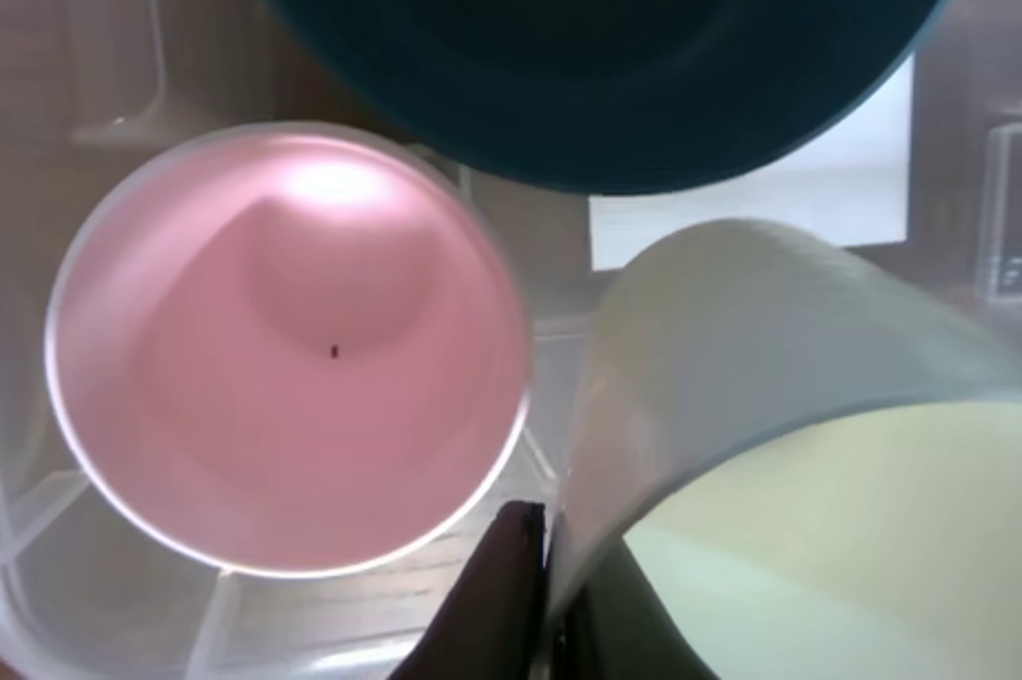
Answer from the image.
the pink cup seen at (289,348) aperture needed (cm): 7.5
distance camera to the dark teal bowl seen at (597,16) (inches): 8.4
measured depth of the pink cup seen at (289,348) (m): 0.194
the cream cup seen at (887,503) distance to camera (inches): 5.2
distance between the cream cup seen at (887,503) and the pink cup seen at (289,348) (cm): 14.7
